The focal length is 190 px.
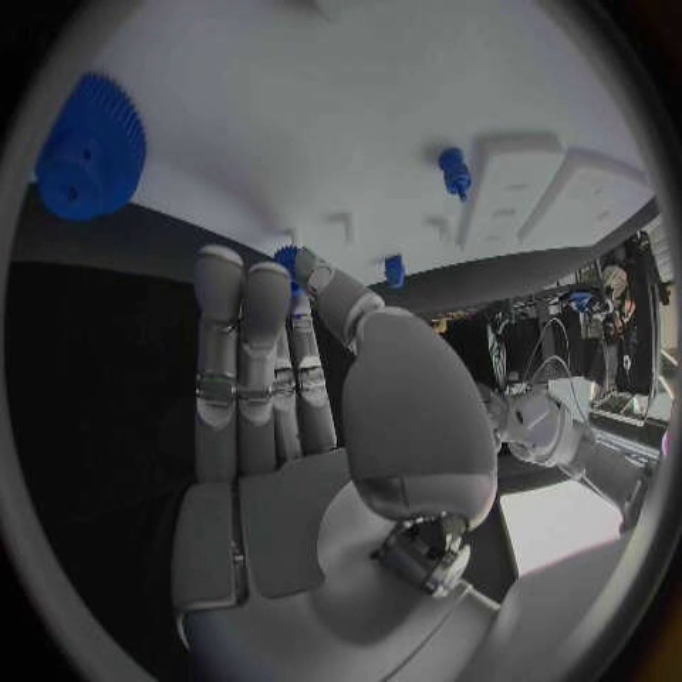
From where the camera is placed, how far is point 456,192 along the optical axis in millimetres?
74

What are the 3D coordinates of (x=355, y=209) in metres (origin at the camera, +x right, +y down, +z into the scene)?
(0.013, -0.069, 0.115)

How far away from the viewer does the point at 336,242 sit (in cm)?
15.2

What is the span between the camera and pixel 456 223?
0.129 m

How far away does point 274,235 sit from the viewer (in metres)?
0.129

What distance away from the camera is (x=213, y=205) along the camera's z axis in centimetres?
8.7

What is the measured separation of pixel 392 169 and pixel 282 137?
0.190 ft

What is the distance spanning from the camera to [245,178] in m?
0.077

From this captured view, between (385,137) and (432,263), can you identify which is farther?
(432,263)

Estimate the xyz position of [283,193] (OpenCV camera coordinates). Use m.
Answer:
(-0.029, -0.066, 0.093)

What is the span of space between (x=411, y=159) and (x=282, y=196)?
0.072 m

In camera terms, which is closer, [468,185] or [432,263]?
[468,185]

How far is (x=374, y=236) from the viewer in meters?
0.149

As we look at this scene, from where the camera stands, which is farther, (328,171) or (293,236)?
(293,236)

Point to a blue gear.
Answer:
(88,148)

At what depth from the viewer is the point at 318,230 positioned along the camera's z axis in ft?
0.436
